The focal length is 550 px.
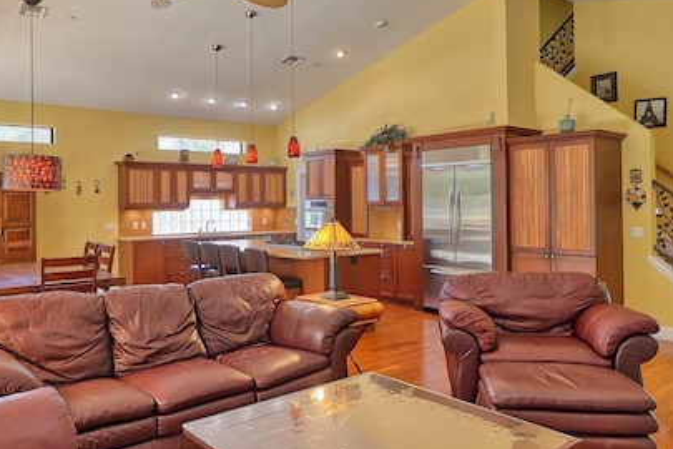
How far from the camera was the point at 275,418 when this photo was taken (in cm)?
232

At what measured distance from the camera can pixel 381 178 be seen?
25.8ft

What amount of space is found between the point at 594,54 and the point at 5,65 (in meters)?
7.26

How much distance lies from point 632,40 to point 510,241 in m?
2.85

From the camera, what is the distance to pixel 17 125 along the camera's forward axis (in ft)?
25.1

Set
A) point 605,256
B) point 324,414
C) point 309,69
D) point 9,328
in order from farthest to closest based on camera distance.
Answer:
point 309,69, point 605,256, point 9,328, point 324,414

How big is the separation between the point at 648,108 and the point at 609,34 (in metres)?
1.04

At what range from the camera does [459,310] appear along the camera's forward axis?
3463mm

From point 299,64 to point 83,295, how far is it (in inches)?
222

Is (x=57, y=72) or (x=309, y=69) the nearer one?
(x=57, y=72)

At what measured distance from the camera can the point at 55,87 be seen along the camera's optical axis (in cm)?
736

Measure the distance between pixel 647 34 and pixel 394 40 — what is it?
313 centimetres

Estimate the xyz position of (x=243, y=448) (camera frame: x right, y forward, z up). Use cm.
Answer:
(-35, 203, -82)

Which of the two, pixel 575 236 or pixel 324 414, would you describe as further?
pixel 575 236

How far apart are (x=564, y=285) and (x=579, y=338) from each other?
38 centimetres

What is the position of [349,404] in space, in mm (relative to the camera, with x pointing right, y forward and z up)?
(55, 2512, -813)

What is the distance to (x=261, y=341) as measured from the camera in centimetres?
373

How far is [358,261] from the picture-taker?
7.44 meters

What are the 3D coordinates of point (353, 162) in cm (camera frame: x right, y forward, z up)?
(25, 869, 99)

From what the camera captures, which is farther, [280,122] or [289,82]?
[280,122]

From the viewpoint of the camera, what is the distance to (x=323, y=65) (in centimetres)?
825

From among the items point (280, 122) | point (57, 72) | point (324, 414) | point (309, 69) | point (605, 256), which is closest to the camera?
point (324, 414)

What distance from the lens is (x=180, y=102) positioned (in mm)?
8576
